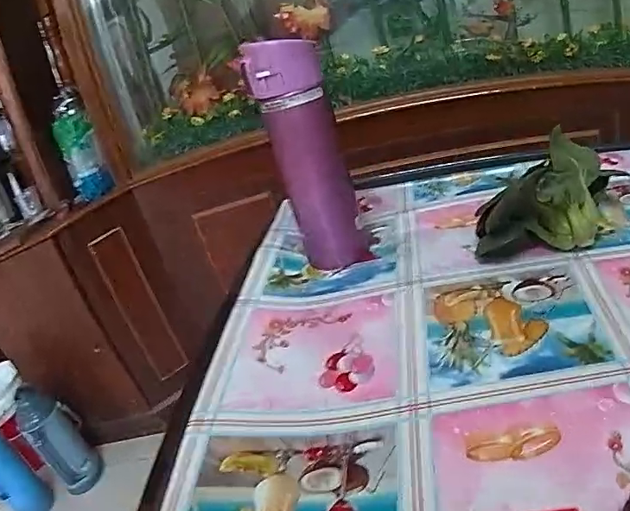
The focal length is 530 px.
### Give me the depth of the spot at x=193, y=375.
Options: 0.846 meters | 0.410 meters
0.410 meters

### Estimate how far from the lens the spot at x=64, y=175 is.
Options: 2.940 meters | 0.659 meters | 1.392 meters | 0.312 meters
1.392 meters

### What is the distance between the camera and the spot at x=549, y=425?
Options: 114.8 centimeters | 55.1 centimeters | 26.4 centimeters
26.4 centimeters

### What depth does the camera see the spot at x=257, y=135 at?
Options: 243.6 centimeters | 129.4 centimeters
129.4 centimeters

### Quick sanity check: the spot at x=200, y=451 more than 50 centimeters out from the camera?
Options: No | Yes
No

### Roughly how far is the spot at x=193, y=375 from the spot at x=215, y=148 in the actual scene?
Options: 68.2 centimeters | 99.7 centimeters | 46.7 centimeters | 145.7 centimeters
99.7 centimeters

